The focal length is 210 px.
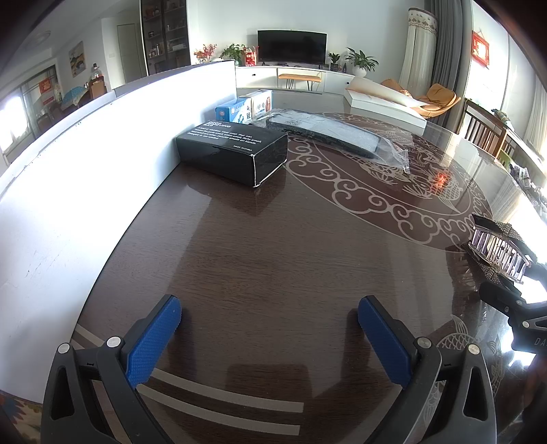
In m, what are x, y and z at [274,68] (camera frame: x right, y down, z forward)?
(0.088, -2.178, 2.086)

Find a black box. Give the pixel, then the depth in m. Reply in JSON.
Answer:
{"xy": [232, 154], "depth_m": 0.164}

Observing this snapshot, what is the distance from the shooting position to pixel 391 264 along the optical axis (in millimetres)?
134

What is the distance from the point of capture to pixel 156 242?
0.146 meters

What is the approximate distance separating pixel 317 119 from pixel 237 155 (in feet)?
0.614

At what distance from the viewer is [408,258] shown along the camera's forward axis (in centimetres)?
13.6

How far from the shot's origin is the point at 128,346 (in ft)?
0.197

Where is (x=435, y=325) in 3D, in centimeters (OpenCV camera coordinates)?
(11.5, 6.1, 10.0)

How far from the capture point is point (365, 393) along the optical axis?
81 millimetres

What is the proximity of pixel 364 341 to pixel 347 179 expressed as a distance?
0.154m

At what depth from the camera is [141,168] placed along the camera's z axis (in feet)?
0.516

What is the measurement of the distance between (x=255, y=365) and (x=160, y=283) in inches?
3.17

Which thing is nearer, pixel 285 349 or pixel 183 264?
pixel 285 349

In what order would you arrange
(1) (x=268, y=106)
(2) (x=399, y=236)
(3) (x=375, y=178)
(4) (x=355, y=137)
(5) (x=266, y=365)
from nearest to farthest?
(5) (x=266, y=365) → (2) (x=399, y=236) → (3) (x=375, y=178) → (4) (x=355, y=137) → (1) (x=268, y=106)

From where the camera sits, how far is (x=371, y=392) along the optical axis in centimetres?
8.1

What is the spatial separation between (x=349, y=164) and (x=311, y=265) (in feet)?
0.475

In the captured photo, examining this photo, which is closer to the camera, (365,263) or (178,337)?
(178,337)

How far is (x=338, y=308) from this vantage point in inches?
4.54

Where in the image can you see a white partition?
[85,178]
